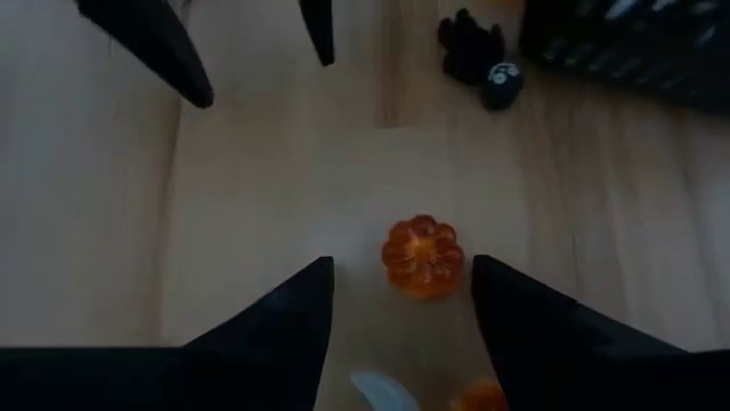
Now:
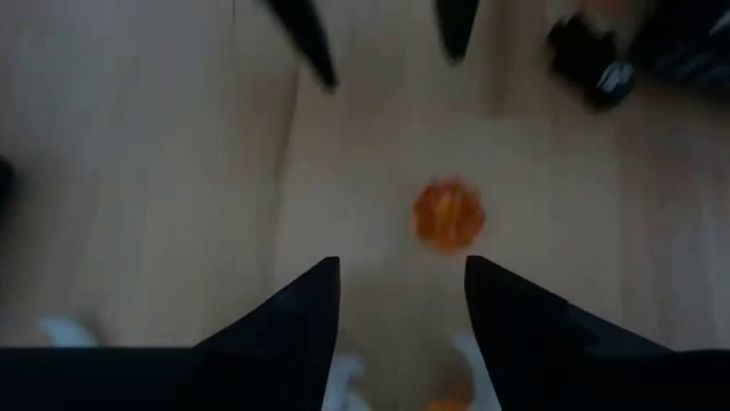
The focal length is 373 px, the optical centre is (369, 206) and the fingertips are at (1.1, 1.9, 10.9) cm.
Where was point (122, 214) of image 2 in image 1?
out of view
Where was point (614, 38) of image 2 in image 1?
[501, 30]
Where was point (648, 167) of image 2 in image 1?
[552, 167]
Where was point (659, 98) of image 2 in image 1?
[557, 86]
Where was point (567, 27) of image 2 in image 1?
[456, 22]
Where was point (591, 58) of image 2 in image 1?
[480, 54]
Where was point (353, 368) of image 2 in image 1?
out of view
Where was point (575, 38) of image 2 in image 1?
[463, 33]
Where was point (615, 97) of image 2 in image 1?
[508, 97]
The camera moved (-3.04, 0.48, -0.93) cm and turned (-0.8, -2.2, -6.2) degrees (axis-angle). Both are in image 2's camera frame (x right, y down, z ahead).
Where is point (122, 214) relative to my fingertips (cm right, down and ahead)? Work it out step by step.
Match in image 1: out of view, so can't triangulate
Depth ≈ 13.4 cm
Right of the camera = (x - centre x) * depth / focal length = (122 - 369) * 13.4 / 373 = -8.9 cm
Down from the camera = (y - centre y) * depth / focal length = (214 - 206) * 13.4 / 373 = 0.3 cm
Offset = (right, down, depth) - fingertips = (-8.9, 0.3, 13.4) - (1.1, 1.9, 10.9) = (-10.0, -1.6, 2.5) cm
Would the fingertips close on that exact spot? no
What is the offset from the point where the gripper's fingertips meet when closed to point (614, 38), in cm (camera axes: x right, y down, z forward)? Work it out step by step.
Match in image 1: (501, 30)
Lens distortion: small
Corrected for the turn = (501, 30) rotated by (0.8, 2.2, 6.2) degrees = (537, 37)
Disparity in x = 537 - 614 = -77 px
Pixels from centre = 537 - 369 = 168 px
Depth = (focal length * move right - pixels from centre * move ahead) / disparity = (373 * (-3.04) - 168 * (-0.93)) / (-77) = (-1133.92 - (-156.24)) / (-77) = -977.68 / (-77) = 12.7 cm
Right of the camera ≈ 8.5 cm
Down from the camera ≈ -5.8 cm
Offset = (right, down, depth) - fingertips = (8.5, -5.8, 12.7) - (1.1, 1.9, 10.9) = (7.4, -7.7, 1.8) cm
Would the fingertips close on that exact spot? no
